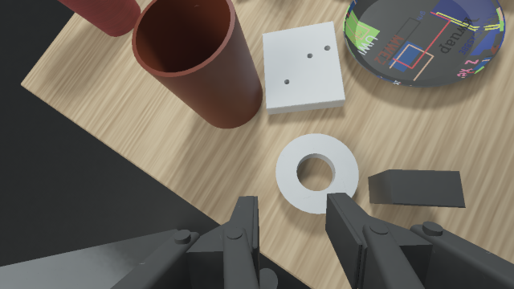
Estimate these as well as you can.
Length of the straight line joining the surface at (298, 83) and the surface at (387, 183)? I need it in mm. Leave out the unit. 117
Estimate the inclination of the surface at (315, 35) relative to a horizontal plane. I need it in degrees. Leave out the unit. 0
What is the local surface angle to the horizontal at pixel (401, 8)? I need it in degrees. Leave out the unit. 0
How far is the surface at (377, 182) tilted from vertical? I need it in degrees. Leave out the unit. 0
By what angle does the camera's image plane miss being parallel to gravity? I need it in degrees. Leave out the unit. 72
